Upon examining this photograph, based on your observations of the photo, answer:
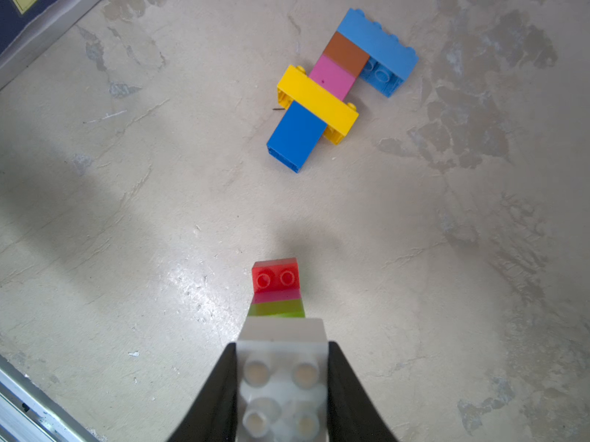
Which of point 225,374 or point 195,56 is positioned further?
point 195,56

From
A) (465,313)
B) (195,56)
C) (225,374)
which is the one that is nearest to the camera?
(225,374)

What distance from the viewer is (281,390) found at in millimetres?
84

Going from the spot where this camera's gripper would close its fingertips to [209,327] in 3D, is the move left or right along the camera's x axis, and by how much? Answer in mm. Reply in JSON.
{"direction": "left", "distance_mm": 75}

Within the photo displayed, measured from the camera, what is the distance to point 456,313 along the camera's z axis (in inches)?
9.41

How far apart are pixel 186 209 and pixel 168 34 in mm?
145

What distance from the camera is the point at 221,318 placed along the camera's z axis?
227 millimetres

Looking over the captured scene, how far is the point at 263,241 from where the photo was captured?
0.23 meters

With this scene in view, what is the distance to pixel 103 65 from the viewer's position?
8.32 inches

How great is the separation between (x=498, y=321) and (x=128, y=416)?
0.35 meters

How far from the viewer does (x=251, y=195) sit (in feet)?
0.73

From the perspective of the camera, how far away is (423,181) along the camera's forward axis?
0.759 feet

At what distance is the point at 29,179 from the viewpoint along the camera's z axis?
212 mm

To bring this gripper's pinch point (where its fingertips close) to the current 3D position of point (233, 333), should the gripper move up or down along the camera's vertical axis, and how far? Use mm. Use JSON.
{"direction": "down", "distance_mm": 47}

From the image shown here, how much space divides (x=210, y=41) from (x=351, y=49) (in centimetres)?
12.4

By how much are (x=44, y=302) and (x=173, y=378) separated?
0.14 m

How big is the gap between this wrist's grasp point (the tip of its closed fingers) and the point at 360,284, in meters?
0.15

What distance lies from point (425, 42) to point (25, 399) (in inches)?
18.80

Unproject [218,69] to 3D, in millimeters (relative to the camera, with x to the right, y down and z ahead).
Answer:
(-68, -126, 217)

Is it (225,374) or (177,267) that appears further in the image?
(177,267)

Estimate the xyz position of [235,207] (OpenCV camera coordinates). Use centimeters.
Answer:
(-5.4, -1.1, 22.3)

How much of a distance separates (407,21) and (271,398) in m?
0.28

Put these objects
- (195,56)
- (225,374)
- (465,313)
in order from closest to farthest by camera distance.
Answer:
(225,374) < (195,56) < (465,313)

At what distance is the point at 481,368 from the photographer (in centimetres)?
24.3

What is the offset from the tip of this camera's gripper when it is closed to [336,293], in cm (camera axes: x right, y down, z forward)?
(4.2, 1.2, 13.7)

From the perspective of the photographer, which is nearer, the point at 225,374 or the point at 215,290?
the point at 225,374

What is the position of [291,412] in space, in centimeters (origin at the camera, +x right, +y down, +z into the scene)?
(-0.1, 5.9, 8.3)
